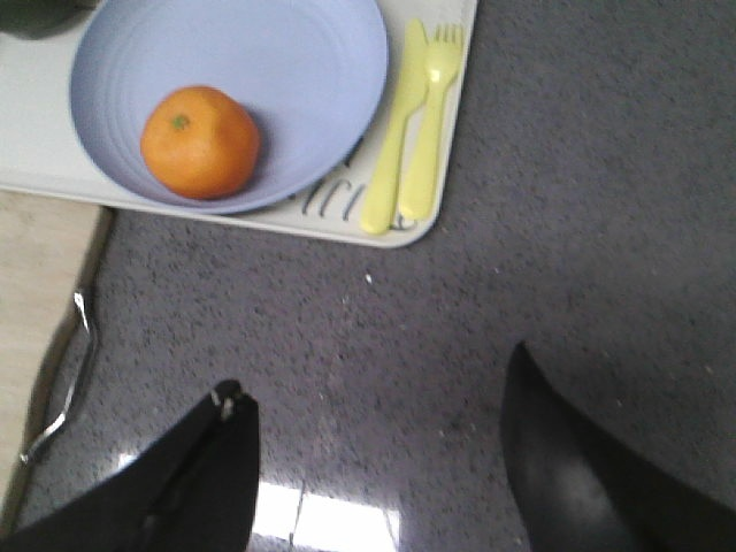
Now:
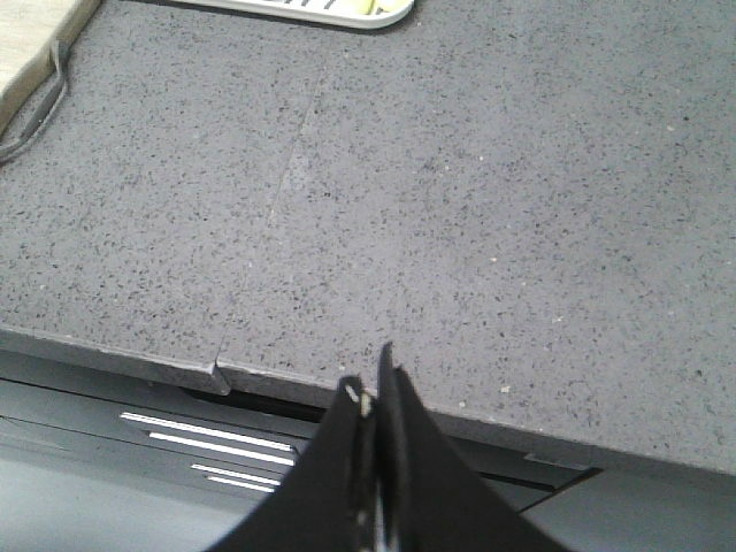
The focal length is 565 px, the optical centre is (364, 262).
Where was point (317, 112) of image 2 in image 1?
[343, 357]
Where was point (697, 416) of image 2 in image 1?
out of view
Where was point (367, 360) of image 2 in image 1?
out of view
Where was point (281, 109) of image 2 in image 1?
[306, 356]
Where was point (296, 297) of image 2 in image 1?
out of view
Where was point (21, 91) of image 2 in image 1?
[56, 354]
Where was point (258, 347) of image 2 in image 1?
out of view
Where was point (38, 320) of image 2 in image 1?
out of view
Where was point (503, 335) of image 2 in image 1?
out of view
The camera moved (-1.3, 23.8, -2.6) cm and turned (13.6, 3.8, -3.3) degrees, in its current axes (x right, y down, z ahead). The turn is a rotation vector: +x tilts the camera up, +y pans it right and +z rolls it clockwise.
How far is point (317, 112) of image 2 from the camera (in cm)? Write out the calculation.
Match in image 1: (343, 357)
Lens distortion: small
With the camera's turn undone = (343, 357) rotated by (-13.6, -3.8, 3.3) degrees = (292, 502)
Shift in y = 502 - 112 = 390 px
Pixels from centre = 502 - 262 = 240 px
Depth = (focal length * move down - pixels from centre * move ahead) / shift = (565 * 23.8 - 240 * (-2.6)) / 390 = (13447 - (-624)) / 390 = 14071 / 390 = 36.1 cm
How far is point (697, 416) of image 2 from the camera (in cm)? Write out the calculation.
Match in image 1: out of view, so can't triangulate
Depth: about 26.5 cm
